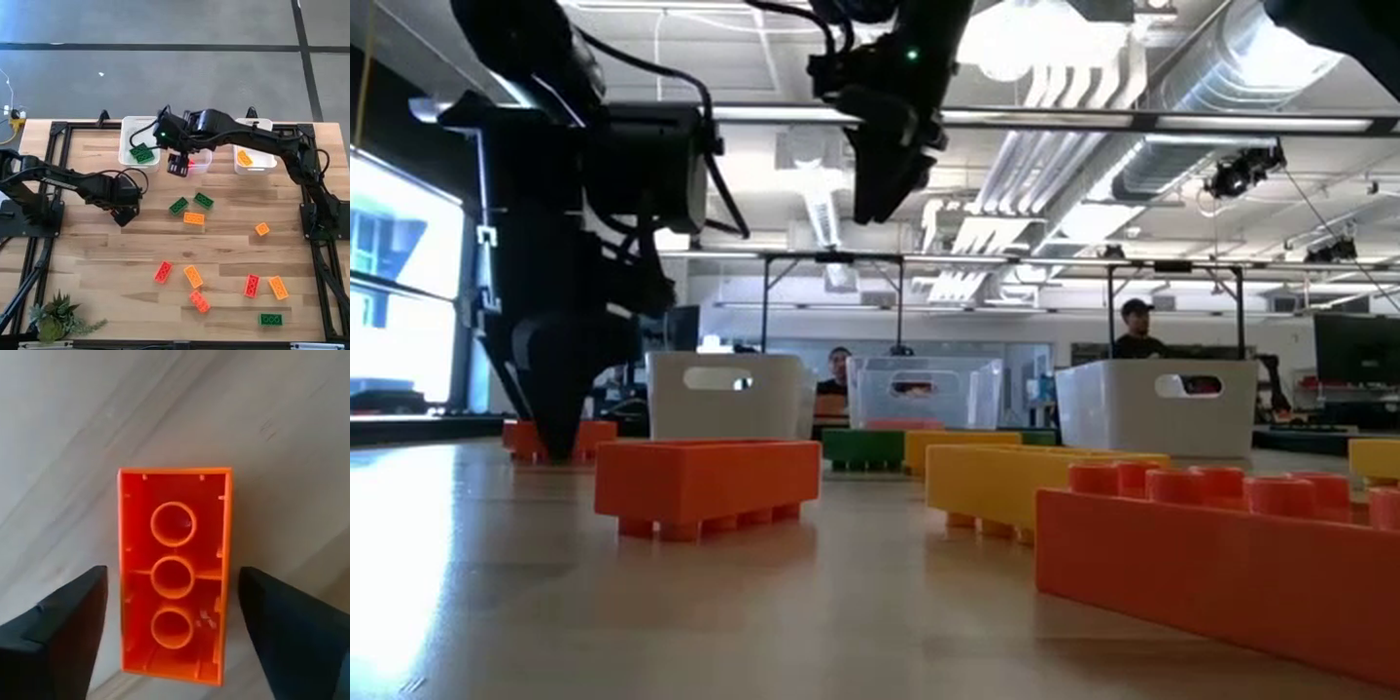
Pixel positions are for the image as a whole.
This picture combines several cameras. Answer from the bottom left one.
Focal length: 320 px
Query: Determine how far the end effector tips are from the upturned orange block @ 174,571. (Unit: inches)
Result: The gap from the gripper tips to the upturned orange block @ 174,571 is around 0.6 in.
